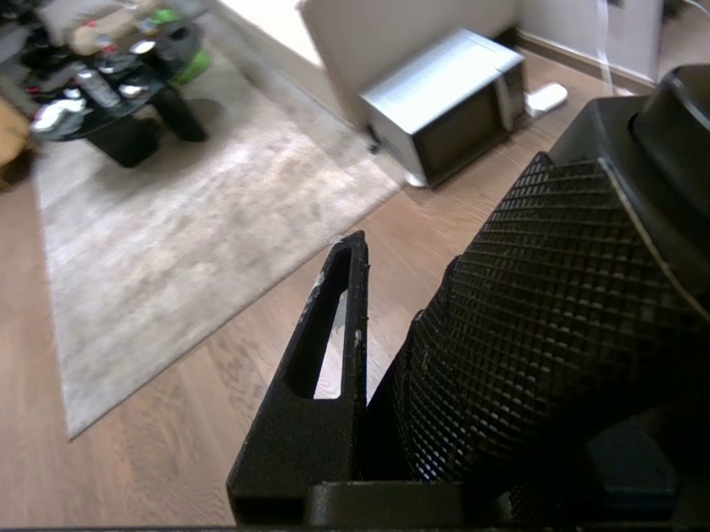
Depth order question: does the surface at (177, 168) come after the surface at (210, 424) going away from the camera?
yes
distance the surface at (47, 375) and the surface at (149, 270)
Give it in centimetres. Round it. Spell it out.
sixty-one centimetres
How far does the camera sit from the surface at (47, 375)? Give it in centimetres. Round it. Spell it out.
two hundred eleven centimetres
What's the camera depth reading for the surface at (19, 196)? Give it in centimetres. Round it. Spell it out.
three hundred twenty-four centimetres
